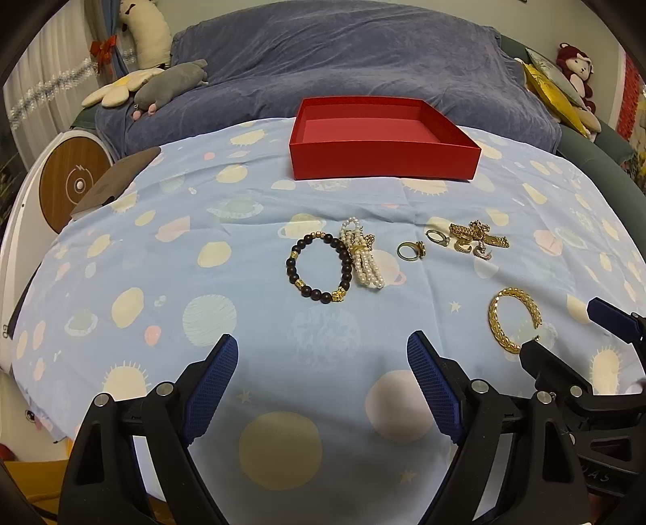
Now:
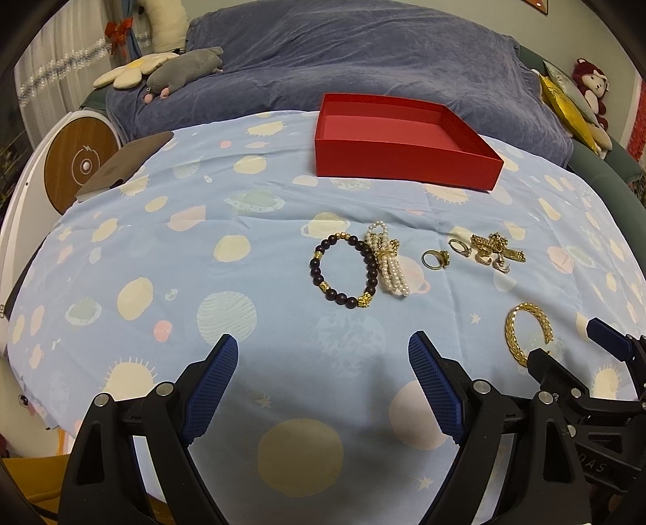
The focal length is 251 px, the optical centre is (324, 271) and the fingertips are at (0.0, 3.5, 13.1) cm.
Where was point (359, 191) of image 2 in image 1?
[336, 190]
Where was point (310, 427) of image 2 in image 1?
[288, 420]
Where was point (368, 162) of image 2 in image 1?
[344, 162]
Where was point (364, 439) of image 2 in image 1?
[342, 431]
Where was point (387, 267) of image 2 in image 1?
[360, 262]
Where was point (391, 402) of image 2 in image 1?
[366, 394]
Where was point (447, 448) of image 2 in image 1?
[428, 440]
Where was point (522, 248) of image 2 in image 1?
[505, 234]
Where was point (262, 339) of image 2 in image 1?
[242, 337]
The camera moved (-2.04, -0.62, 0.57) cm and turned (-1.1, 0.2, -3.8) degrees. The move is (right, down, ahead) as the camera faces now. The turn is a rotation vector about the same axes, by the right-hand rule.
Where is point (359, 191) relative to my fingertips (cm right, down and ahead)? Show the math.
Same point in image 1: (336, 190)
Lens distortion: too large to triangulate
Estimated depth: about 26.6 cm
Right of the camera: about 3.9 cm
Down from the camera: about -8.9 cm
Offset = (right, down, depth) - fingertips = (3.9, -8.9, 26.6) - (0.0, 3.5, 13.1) = (3.9, -12.4, 13.5) cm
Between the fingers? no
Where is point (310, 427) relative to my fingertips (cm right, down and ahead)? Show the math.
Same point in image 1: (288, 420)
Lens distortion: too large to triangulate
Estimated depth: about 13.0 cm
Right of the camera: about -0.8 cm
Down from the camera: about 9.4 cm
Offset = (right, down, depth) - fingertips = (-0.8, 9.4, 13.0) - (0.0, 3.5, 13.1) = (-0.8, 5.9, -0.1) cm
Between the fingers? no
